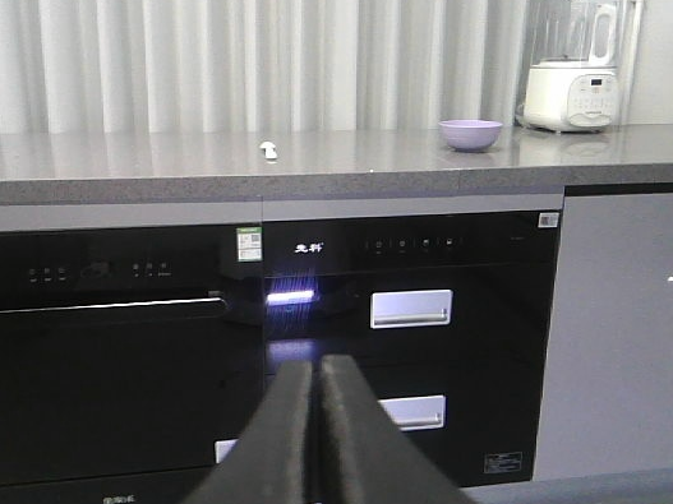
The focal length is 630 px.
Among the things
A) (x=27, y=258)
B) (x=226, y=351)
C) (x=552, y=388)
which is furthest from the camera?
(x=552, y=388)

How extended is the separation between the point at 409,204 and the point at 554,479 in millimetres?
741

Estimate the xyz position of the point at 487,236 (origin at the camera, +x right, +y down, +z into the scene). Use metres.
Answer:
(0.289, -0.029, 1.230)

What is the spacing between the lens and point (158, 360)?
1173 mm

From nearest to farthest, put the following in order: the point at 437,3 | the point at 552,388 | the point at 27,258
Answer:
1. the point at 27,258
2. the point at 552,388
3. the point at 437,3

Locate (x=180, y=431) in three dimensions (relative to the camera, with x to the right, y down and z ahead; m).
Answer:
(-0.303, 0.350, 1.231)

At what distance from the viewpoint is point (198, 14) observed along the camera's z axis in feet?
5.207

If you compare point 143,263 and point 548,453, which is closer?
point 143,263

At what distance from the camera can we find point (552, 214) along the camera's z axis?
124.1 cm

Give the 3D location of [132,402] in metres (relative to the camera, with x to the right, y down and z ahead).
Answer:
(-0.385, 0.284, 1.188)

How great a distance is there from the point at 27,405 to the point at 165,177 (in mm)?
494

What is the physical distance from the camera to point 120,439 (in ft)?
3.968

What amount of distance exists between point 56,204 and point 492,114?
125.8 cm

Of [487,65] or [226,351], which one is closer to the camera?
[226,351]

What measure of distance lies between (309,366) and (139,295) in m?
1.079

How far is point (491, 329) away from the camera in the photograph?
129.6 cm

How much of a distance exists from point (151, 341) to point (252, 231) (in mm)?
277

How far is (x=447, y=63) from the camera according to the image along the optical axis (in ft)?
5.753

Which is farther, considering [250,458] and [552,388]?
[552,388]

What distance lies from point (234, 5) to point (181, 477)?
1.142 meters

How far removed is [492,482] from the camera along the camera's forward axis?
1421mm

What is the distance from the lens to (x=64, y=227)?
1.070 meters

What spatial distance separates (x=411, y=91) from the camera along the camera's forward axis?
176.9cm
